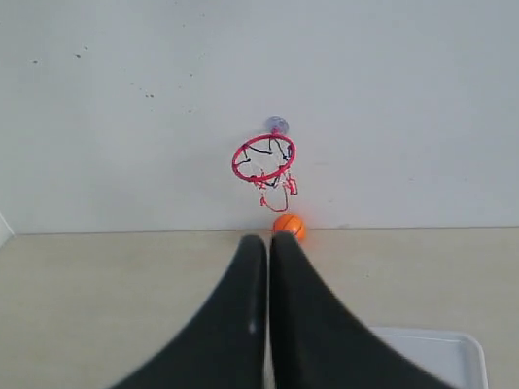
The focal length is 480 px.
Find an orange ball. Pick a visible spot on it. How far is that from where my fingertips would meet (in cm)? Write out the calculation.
Where the fingertips would meet: at (263, 268), depth ≈ 12.0 cm
Orange ball: at (289, 226), depth ≈ 86.2 cm
Forward = object depth − fingertip depth = 86.2 − 12.0 = 74.2 cm
Right of the fingertips ≈ 4.2 cm
Down from the fingertips ≈ 12.2 cm
Total distance = √(forward² + right² + down²) = √(74.2² + 4.2² + 12.2²) = 75.3 cm
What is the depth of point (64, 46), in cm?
80.8
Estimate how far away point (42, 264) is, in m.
1.054
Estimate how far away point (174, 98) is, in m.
0.816
